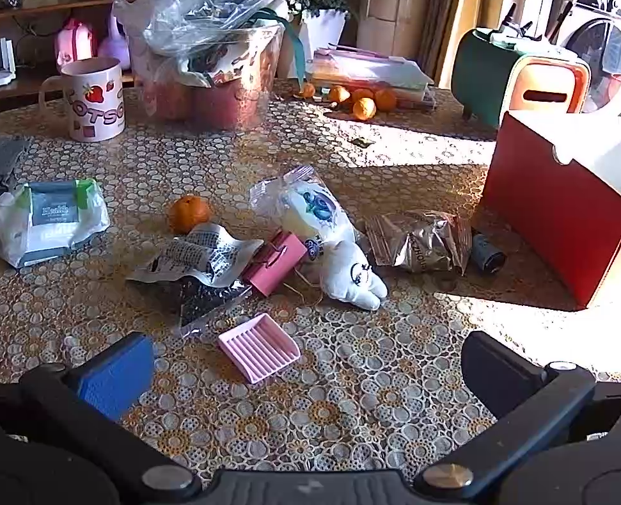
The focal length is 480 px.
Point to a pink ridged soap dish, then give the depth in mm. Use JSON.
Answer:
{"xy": [258, 347], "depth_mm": 333}

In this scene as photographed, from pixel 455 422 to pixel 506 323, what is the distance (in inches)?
4.53

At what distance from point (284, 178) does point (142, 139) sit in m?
0.257

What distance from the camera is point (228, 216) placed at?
0.459 meters

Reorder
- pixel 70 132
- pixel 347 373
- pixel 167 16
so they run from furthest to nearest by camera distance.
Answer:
pixel 70 132 > pixel 167 16 > pixel 347 373

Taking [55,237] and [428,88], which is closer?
[55,237]

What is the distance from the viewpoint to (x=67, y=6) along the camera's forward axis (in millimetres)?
1428

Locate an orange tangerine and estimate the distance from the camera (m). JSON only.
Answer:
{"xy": [188, 212], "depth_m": 0.416}

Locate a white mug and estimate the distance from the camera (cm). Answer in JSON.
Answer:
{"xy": [93, 99], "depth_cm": 52.5}

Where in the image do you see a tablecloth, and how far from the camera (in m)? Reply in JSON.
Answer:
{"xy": [377, 409], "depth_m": 0.302}

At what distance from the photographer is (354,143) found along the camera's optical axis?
612 mm

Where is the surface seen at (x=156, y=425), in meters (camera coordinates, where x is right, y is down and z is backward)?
(-0.096, 0.109, -0.276)

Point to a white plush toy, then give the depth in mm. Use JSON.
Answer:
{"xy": [346, 265], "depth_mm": 364}

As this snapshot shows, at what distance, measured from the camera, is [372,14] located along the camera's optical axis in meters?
1.795

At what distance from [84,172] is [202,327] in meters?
0.280

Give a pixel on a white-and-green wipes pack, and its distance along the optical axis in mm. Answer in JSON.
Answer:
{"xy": [50, 222], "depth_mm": 379}

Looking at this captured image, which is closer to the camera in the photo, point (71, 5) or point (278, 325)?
point (278, 325)

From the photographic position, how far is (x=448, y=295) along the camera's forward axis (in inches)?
15.62

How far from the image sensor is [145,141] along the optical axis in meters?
0.571

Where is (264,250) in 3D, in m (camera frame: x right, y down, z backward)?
(-0.036, -0.001, -0.374)

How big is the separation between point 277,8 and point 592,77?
1924 millimetres

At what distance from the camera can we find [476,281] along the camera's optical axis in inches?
16.34

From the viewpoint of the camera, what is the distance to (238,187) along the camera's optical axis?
0.502m
